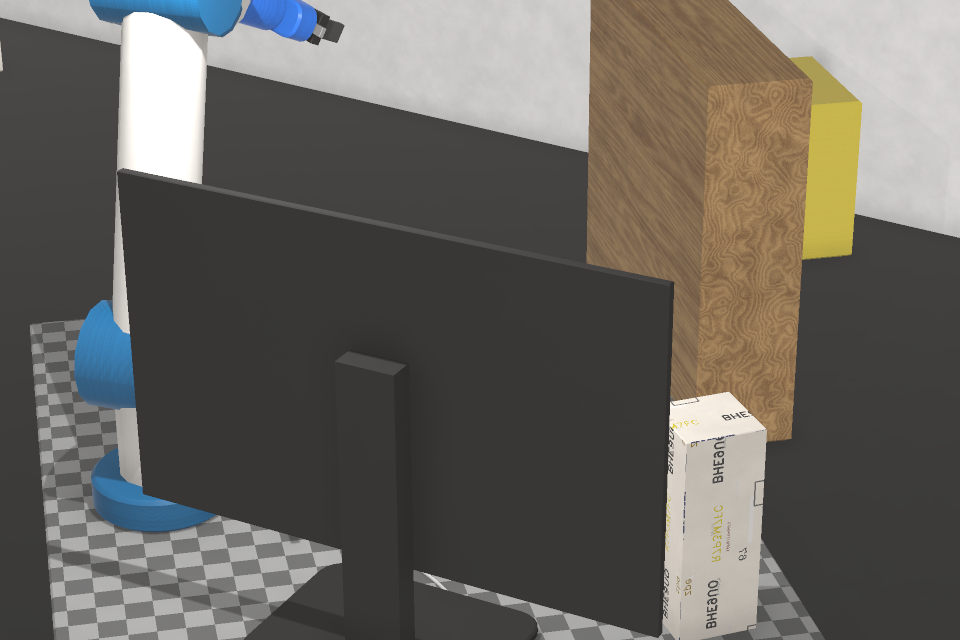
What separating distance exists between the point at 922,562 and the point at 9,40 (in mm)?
3021

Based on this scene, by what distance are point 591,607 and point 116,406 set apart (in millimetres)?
535

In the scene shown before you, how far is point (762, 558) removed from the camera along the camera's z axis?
2080 mm

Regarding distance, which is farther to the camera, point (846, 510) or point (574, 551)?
point (846, 510)

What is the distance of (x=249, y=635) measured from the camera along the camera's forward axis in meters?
1.952

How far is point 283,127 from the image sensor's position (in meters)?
4.949

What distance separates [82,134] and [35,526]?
167.8 cm

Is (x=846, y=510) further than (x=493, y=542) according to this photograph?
Yes

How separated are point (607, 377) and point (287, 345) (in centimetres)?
29.5

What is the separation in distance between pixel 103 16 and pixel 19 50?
3.503 meters

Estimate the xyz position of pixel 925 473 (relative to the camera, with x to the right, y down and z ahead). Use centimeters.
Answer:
(69.9, 24.1, 354.3)

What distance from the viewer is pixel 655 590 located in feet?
5.888

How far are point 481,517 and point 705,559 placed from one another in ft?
0.686

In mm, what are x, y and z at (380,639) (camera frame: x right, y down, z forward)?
(-85, 272, 1920)

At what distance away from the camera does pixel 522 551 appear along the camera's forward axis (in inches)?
72.59

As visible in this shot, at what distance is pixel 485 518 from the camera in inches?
72.79

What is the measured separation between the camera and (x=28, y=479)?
11.622ft

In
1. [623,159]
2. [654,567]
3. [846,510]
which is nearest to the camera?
[654,567]

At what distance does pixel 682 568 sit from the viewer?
6.299 ft

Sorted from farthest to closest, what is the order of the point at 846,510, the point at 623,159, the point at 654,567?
the point at 623,159
the point at 846,510
the point at 654,567

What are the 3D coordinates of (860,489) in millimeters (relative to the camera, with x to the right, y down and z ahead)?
(590, 263, 3499)

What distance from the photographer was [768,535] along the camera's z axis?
11.077 feet
